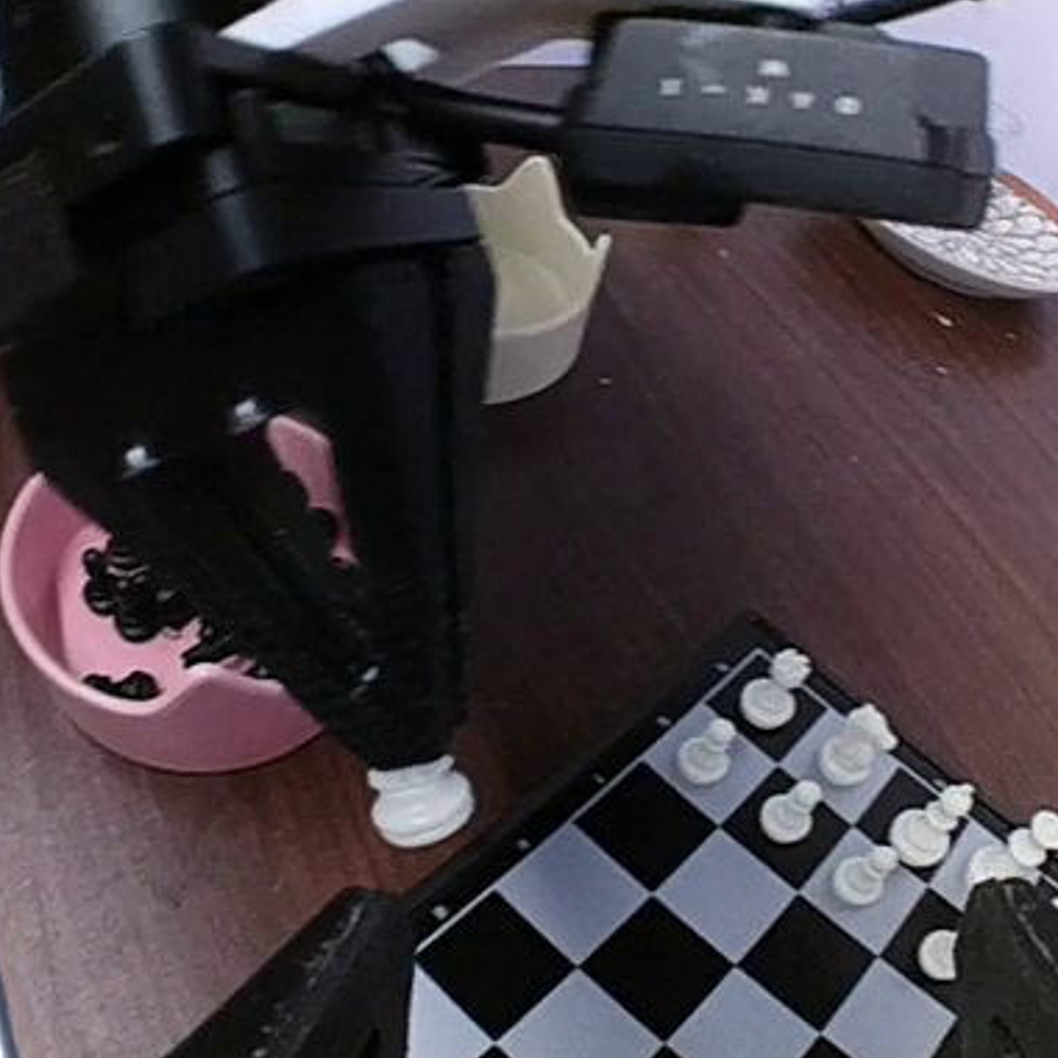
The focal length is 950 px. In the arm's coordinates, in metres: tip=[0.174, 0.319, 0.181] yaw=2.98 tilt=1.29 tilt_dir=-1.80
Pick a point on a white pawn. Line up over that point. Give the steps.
White pawn: at (764, 700)
Spot straight below the gripper: below the picture
Gap right in the picture ~ 0.064 m
Gap up in the picture ~ 0.138 m
Picture right, in the arm's axes = (cos(yaw), sin(yaw)) = (cos(2.98), sin(2.98)) = (-0.987, 0.161)
Picture up, in the arm's axes = (-sin(yaw), cos(yaw)) = (-0.161, -0.987)
Move = gap right * picture right + gap up * picture up = 0.064 * (-0.987, 0.161) + 0.138 * (-0.161, -0.987) = (-0.085, -0.126) m
New position = tip + move = (0.174, 0.319) + (-0.085, -0.126) = (0.089, 0.193) m
Length of the move = sqrt((-0.085)**2 + (-0.126)**2) = 0.152 m
Lined up already (within 0.02 m)? 0.152 >= 0.02, so no
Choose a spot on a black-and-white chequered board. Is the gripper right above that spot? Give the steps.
Black-and-white chequered board: at (630, 956)
Spot straight below the gripper: below the picture
Gap right in the picture ~ 0.023 m
Gap up in the picture ~ 0.049 m
Picture right, in the arm's axes = (cos(yaw), sin(yaw)) = (cos(2.98), sin(2.98)) = (-0.987, 0.161)
Picture up, in the arm's axes = (-sin(yaw), cos(yaw)) = (-0.161, -0.987)
Move = gap right * picture right + gap up * picture up = 0.023 * (-0.987, 0.161) + 0.049 * (-0.161, -0.987) = (-0.031, -0.045) m
New position = tip + move = (0.174, 0.319) + (-0.031, -0.045) = (0.143, 0.274) m
Length of the move = sqrt((-0.031)**2 + (-0.045)**2) = 0.055 m
Lined up (within 0.02 m)? 0.055 >= 0.02, so no
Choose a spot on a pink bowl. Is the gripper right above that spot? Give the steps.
Pink bowl: at (215, 719)
Spot straight below the gripper: below the picture
Gap right in the picture ~ -0.098 m
Gap up in the picture ~ 0.089 m
Picture right, in the arm's axes = (cos(yaw), sin(yaw)) = (cos(2.98), sin(2.98)) = (-0.987, 0.161)
Picture up, in the arm's axes = (-sin(yaw), cos(yaw)) = (-0.161, -0.987)
Move = gap right * picture right + gap up * picture up = -0.098 * (-0.987, 0.161) + 0.089 * (-0.161, -0.987) = (0.082, -0.104) m
New position = tip + move = (0.174, 0.319) + (0.082, -0.104) = (0.256, 0.215) m
Length of the move = sqrt(0.082**2 + (-0.104)**2) = 0.132 m
Lined up (within 0.02 m)? 0.132 >= 0.02, so no
